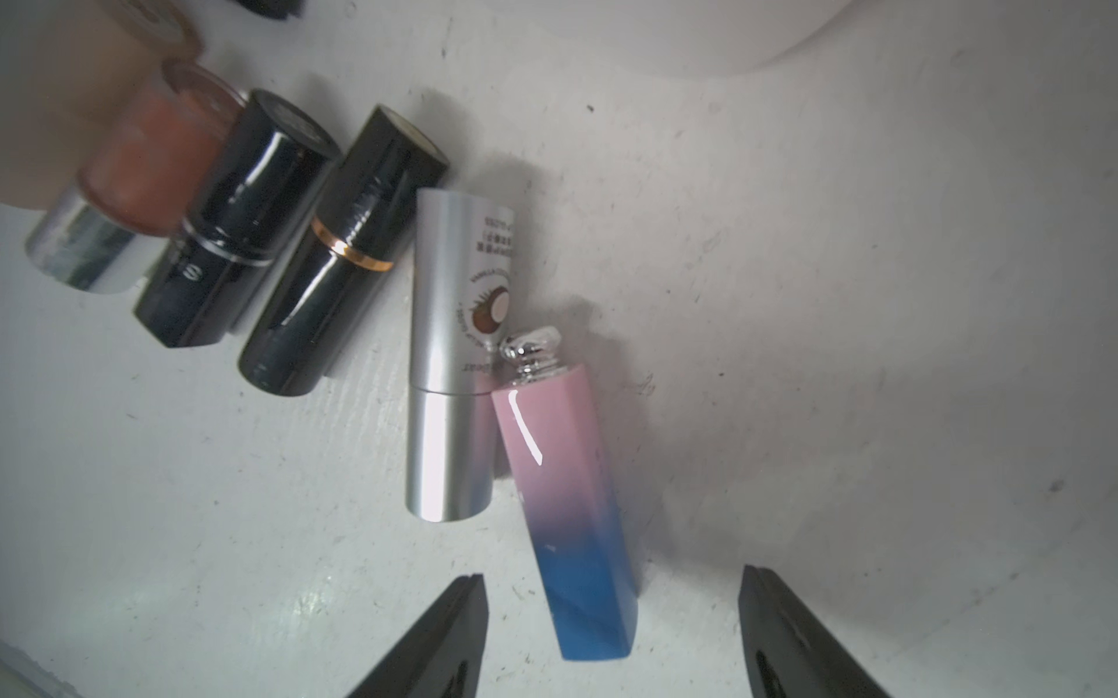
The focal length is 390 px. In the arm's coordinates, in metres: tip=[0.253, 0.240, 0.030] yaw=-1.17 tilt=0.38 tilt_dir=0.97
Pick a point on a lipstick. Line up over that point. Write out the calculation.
Lipstick: at (355, 238)
Where the gripper would land: (592, 579)
Gap right in the image ≈ -0.060 m
Gap up in the image ≈ 0.078 m
Image right, in the arm's axes = (cos(yaw), sin(yaw)) = (cos(-1.17), sin(-1.17)) = (0.390, -0.921)
Image up, in the arm's axes = (-sin(yaw), cos(yaw)) = (0.921, 0.390)
Move = gap right × image right + gap up × image up = -0.060 × (0.390, -0.921) + 0.078 × (0.921, 0.390) = (0.048, 0.086) m
New position = tip + move = (0.253, 0.240) + (0.048, 0.086) = (0.301, 0.326) m
Distance to move = √(0.048² + 0.086²) = 0.098 m
Lined up already (within 0.02 m)? 0.098 ≥ 0.02, so no
